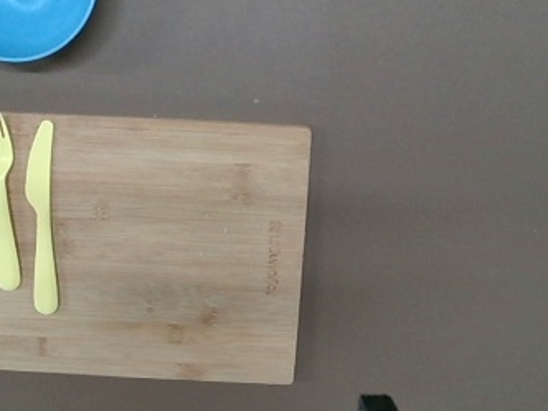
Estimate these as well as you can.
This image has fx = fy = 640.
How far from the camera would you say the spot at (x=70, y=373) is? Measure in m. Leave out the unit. 0.583
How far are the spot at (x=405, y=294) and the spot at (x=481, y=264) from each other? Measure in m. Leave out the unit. 0.074
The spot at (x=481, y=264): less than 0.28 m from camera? no
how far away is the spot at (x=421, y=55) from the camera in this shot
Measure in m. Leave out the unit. 0.560
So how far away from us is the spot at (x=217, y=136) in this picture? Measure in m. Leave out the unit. 0.547
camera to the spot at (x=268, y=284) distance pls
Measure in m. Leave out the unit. 0.581
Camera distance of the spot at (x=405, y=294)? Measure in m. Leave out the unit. 0.605
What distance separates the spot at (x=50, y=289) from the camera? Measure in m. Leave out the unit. 0.559
